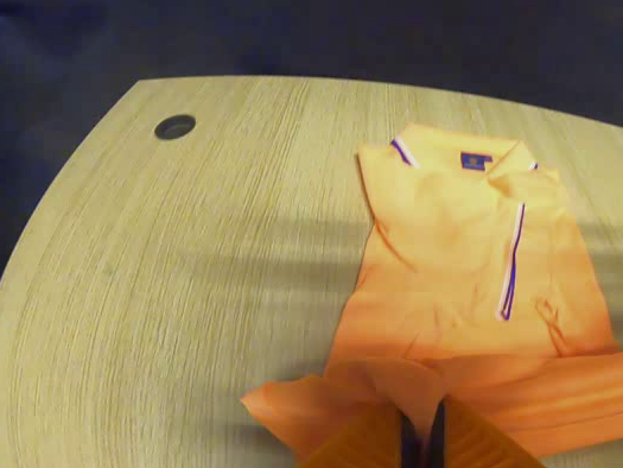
1. How far away from the viewer does the point at (434, 267) sit? In inches, please. A rough figure will do.
12
2. How far off is the point at (198, 429) from whoever took this picture? In inches, please. A rough figure will do.
9
3. Between the point at (434, 267) and the point at (299, 139), what's the distance? In inches, please. A rough figure will do.
10
